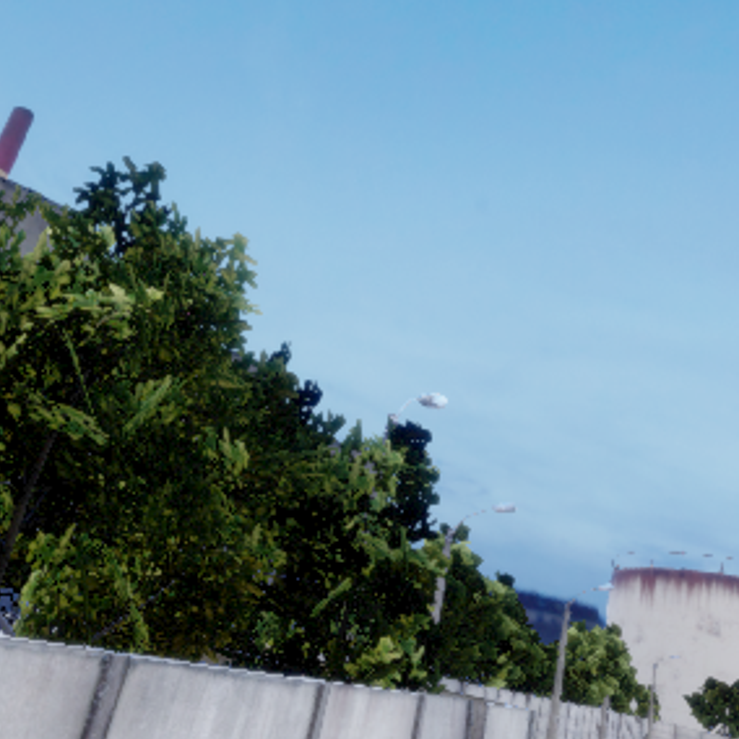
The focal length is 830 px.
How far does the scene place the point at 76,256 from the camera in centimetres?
822

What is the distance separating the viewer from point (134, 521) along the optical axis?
7760 millimetres

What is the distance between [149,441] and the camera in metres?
7.89

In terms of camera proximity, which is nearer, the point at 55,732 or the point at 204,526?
the point at 55,732

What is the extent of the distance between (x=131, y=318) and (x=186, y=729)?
3.40m

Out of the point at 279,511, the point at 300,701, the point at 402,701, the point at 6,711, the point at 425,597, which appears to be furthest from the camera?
the point at 425,597

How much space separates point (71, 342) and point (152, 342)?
0.93 m

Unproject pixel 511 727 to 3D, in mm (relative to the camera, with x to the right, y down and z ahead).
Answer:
(2271, 5589, 13519)

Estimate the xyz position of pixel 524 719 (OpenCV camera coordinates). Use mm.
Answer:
(2605, 5753, 14207)

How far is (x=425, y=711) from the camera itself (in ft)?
35.4

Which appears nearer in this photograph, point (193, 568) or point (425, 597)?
point (193, 568)

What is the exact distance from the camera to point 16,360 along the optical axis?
5.38 meters

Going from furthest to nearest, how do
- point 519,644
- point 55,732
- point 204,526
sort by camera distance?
point 519,644, point 204,526, point 55,732

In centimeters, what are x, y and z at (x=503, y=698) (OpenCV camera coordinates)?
(694, 1661, 4359)

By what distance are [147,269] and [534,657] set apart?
54.2 m

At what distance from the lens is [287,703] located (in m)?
7.11

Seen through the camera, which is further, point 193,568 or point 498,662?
point 498,662

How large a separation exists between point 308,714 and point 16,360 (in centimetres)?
403

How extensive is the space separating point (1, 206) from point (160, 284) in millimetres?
1660

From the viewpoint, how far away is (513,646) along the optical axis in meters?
50.2

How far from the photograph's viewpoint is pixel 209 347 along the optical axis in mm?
8313

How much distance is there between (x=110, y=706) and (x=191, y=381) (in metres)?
8.30

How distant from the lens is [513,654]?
54191 millimetres
